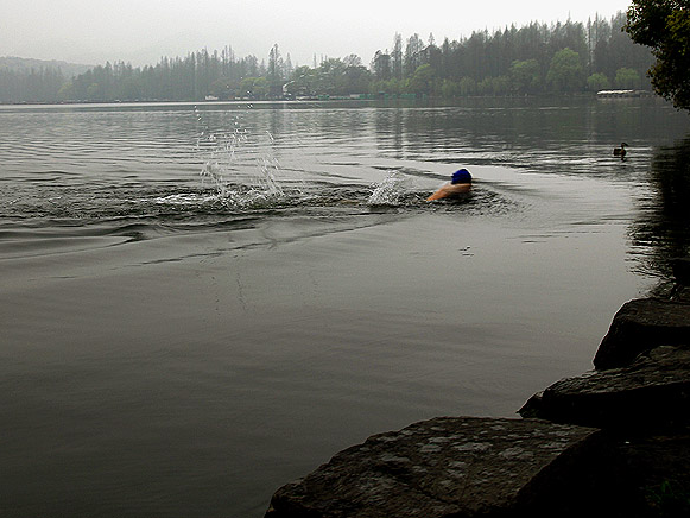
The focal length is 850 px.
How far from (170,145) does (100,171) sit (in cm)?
1273

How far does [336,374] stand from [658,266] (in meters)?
4.50

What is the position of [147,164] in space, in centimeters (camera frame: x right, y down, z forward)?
(-540, -258, 2335)

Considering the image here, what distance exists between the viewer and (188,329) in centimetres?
679

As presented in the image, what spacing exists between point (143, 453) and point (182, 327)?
2.52 metres

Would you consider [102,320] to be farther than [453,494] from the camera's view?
Yes

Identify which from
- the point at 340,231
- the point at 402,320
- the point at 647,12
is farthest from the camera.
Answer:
the point at 647,12

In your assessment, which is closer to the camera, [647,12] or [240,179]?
[240,179]

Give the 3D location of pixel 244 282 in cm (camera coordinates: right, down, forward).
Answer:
(-101, 23, 855)

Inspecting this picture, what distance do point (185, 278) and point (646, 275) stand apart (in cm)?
458

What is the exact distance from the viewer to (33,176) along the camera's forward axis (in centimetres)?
1987

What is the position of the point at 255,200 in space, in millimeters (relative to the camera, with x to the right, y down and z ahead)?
(-1525, -1006, 14618)

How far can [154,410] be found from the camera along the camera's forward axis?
16.4 feet

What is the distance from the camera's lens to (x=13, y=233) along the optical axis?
11712 millimetres

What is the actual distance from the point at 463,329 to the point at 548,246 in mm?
4048

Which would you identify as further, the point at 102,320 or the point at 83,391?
the point at 102,320

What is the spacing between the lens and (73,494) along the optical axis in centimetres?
393

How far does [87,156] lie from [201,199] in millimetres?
13770

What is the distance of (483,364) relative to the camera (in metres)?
5.66

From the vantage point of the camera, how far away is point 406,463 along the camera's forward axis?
3040 millimetres

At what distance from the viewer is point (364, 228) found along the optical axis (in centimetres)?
1198

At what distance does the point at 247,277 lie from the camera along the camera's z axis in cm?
878

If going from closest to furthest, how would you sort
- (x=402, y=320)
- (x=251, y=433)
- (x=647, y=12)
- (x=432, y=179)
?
(x=251, y=433) < (x=402, y=320) < (x=432, y=179) < (x=647, y=12)
